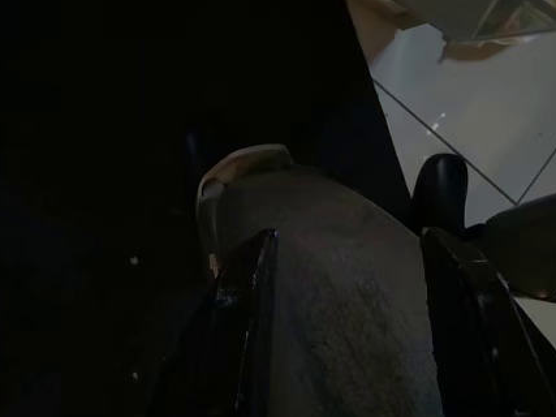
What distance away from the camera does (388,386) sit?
4.23 inches

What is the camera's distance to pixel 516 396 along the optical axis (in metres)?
0.068

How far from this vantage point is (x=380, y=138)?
64.9 cm

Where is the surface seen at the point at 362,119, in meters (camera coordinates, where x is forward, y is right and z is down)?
(0.639, 0.106, -0.111)

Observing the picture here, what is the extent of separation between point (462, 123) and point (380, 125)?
0.115m

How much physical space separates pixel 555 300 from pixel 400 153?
0.307 m

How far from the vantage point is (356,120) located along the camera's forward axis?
63.8 centimetres

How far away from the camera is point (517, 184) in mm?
699

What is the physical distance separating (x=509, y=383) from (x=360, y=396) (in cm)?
4.2

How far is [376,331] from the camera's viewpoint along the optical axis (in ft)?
0.388

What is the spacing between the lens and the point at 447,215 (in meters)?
0.658

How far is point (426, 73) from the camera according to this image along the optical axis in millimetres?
641

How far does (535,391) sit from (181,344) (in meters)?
0.051

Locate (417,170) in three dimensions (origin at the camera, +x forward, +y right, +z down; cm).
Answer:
(66.7, 18.2, -5.1)

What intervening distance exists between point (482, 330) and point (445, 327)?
1.5 centimetres

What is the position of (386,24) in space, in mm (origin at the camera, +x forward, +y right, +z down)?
(618, 132, -225)

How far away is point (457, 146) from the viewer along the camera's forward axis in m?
0.670
